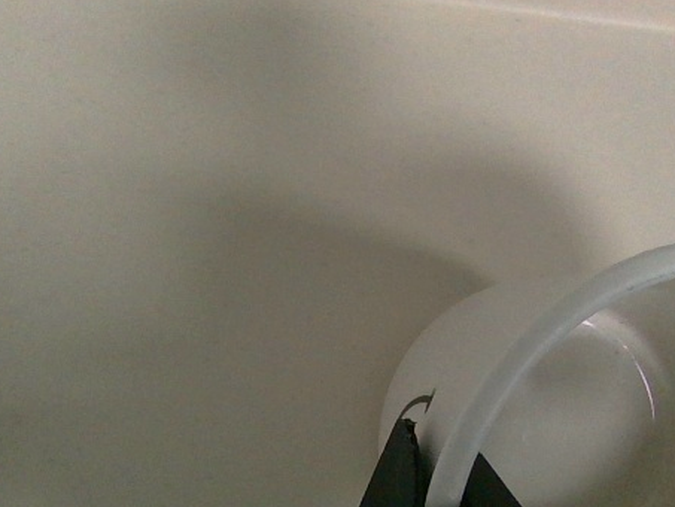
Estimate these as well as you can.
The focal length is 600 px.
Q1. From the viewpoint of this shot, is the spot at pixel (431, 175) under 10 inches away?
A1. yes

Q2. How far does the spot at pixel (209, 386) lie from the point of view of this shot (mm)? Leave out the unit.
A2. 151

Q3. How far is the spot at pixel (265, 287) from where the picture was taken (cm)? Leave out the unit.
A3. 16.2

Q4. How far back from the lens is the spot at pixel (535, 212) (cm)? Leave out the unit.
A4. 18.9

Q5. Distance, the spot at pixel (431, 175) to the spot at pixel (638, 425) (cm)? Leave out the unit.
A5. 9.2

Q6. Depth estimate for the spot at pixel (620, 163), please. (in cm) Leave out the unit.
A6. 20.2

